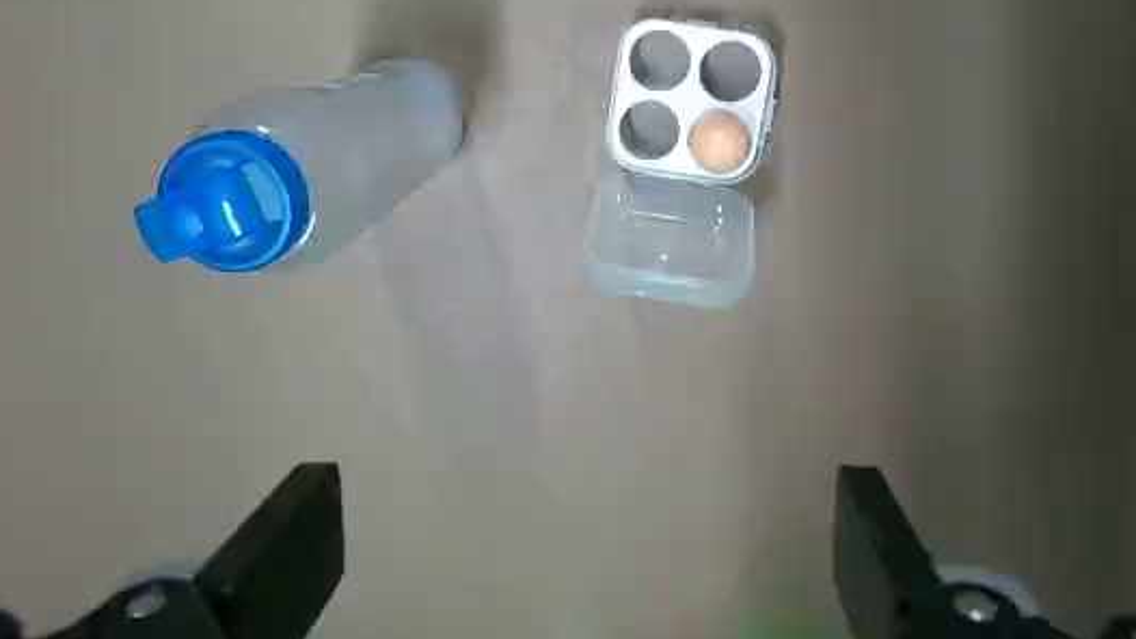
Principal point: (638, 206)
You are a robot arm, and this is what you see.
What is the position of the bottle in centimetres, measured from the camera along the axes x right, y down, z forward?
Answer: (-15.4, -1.5, 37.1)
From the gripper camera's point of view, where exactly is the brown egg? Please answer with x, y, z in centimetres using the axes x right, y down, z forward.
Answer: (5.1, -4.2, 54.5)
